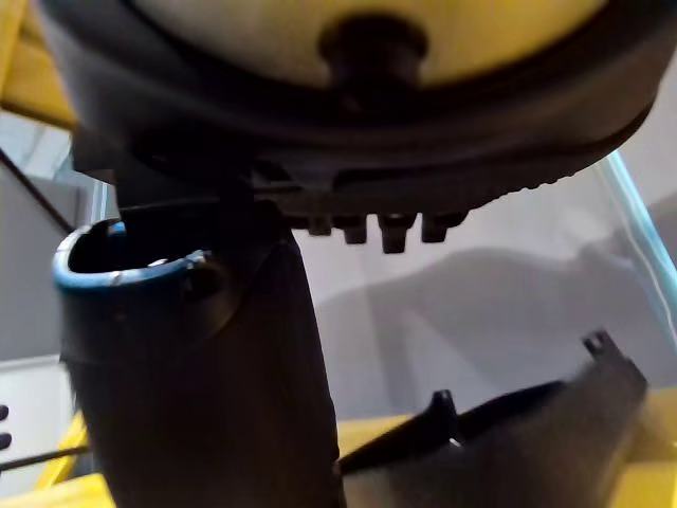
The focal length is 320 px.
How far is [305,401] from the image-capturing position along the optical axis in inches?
2.84

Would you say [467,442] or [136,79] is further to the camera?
[467,442]

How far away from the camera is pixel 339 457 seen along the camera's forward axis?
3.44 inches

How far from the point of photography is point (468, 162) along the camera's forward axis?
0.217 feet

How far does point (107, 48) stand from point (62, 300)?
0.143 ft

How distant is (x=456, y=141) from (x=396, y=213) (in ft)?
0.088

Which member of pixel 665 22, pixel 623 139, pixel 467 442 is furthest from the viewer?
pixel 467 442

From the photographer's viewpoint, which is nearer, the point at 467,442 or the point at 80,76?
the point at 80,76

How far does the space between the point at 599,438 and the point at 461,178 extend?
0.321 feet

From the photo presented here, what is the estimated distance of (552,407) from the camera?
4.03 inches

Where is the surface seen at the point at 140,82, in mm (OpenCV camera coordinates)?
(-33, -29, 51)

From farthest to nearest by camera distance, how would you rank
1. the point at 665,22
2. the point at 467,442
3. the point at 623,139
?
the point at 467,442 → the point at 623,139 → the point at 665,22

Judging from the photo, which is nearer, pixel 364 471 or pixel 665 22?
pixel 665 22

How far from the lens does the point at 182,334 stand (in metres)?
0.057

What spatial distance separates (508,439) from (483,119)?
0.092 m

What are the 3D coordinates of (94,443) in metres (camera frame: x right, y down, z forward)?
(-0.046, 0.034, 0.059)

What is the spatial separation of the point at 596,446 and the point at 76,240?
0.151 meters

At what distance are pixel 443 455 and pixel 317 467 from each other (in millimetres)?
39

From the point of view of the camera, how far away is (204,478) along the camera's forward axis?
0.063 metres

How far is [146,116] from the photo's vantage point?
0.184 ft

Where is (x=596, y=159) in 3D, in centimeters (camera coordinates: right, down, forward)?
(5.6, -2.2, 7.1)

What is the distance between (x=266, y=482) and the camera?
6.7 cm

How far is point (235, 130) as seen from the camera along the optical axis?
0.188 ft
